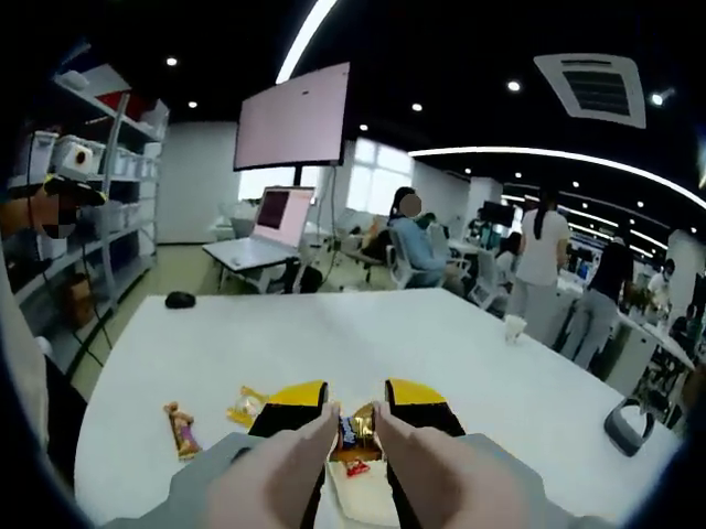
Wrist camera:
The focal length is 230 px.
The wrapped candy at (354,432) lies at roughly 0.09 meters from the camera.
As the crow flies, the bench at (364,342) to the wrapped candy at (354,432) is 0.45 meters.
In this image, the depth of the bench at (364,342) is roughly 0.54 meters.
Depth comparison of the spot at (224,419) and the spot at (231,366): the farther is the spot at (231,366).
From the lens, the spot at (321,120) is about 0.58 meters away.
From the lens, the spot at (166,194) is about 3.18 meters away.
From the camera's viewpoint, the farther of the spot at (381,202) and the spot at (418,104) is the spot at (381,202).
The distance between the lens and the spot at (341,101) is 0.53 meters.
